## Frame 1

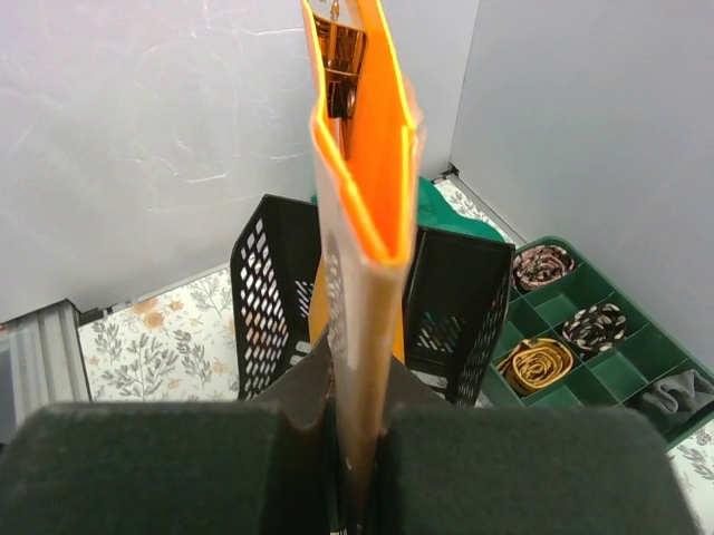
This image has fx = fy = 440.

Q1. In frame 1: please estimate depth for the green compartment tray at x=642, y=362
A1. Approx. 0.603 m.

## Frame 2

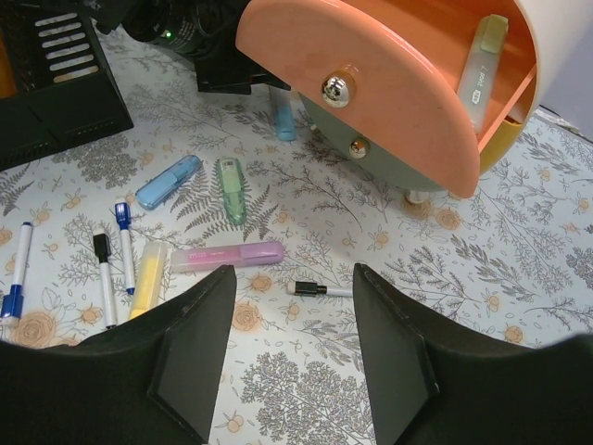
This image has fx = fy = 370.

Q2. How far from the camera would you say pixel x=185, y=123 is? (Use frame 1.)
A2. Approx. 0.575 m.

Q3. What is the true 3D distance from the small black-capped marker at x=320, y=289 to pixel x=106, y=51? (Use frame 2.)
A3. Approx. 0.452 m.

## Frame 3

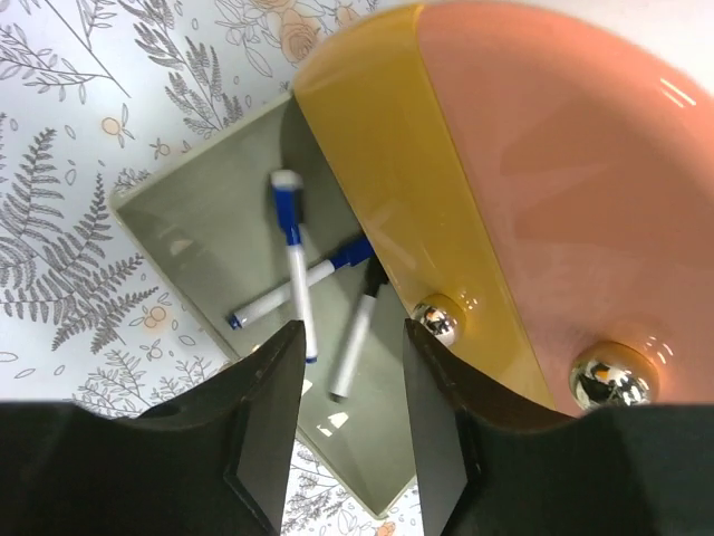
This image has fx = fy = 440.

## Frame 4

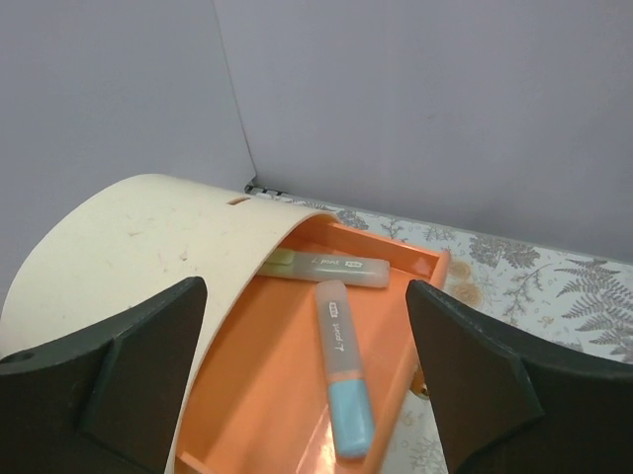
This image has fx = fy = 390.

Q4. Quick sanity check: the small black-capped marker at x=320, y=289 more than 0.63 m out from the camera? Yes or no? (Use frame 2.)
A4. No.

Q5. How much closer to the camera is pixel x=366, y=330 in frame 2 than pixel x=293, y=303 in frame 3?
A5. 0.150 m.

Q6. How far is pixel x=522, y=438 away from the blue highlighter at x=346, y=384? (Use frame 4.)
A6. Approx. 0.166 m.

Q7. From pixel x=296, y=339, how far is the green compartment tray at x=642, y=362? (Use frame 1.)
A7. Approx. 0.485 m.

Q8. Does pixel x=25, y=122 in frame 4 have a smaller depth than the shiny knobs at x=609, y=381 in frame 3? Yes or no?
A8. No.

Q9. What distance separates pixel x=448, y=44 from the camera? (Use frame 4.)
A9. Approx. 0.440 m.

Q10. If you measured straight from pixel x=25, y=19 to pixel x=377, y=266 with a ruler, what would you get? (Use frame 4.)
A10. Approx. 0.348 m.

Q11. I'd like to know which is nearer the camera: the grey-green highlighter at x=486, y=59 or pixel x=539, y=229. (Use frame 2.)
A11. The grey-green highlighter at x=486, y=59.

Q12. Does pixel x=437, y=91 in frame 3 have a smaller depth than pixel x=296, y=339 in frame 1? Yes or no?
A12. Yes.

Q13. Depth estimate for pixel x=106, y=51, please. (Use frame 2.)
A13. Approx. 0.513 m.

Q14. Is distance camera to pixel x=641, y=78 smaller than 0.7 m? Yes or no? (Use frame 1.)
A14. Yes.

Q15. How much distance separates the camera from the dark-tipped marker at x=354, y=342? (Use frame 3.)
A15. Approx. 0.294 m.

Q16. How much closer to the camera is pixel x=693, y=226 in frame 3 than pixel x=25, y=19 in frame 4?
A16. 0.220 m.

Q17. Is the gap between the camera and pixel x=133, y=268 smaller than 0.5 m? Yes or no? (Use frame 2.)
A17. Yes.

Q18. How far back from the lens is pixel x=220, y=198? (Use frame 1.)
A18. Approx. 0.690 m.

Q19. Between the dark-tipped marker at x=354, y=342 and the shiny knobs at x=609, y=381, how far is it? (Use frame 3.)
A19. Approx. 0.187 m.

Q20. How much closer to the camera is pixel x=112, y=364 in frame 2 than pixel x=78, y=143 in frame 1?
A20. 0.473 m.

